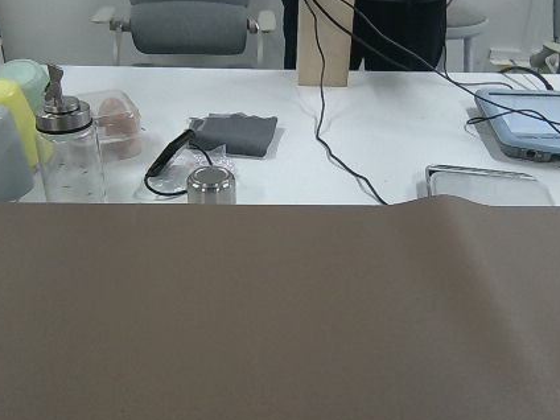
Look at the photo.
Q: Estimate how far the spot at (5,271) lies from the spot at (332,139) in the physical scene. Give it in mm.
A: They're about 566 mm apart.
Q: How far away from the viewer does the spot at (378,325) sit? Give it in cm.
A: The spot at (378,325) sits about 43.3 cm away.
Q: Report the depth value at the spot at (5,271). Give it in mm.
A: About 480 mm from the camera.
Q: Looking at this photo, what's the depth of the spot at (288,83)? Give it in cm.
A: Roughly 114.6 cm from the viewpoint.
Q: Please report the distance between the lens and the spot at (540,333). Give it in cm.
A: Looks like 42.8 cm.
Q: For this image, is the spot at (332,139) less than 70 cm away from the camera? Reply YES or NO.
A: NO.
